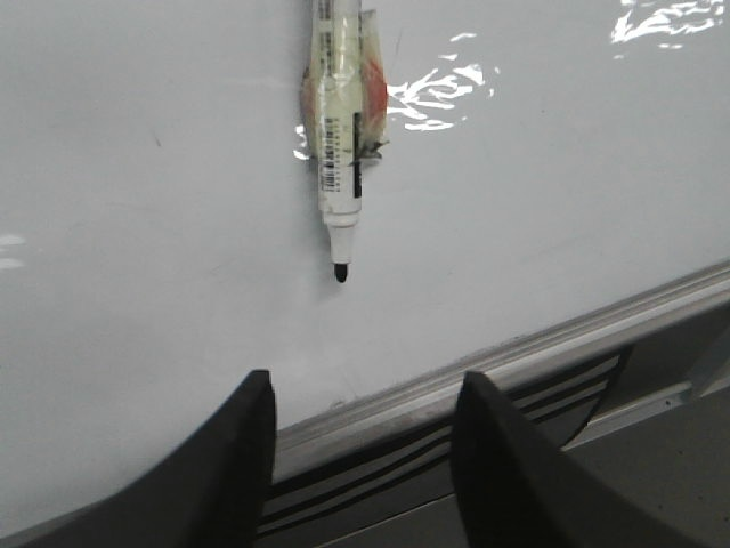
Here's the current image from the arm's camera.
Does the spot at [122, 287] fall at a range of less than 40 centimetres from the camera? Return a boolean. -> true
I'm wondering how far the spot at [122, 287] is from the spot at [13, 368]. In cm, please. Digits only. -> 4.9
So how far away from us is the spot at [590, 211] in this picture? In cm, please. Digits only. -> 23.1
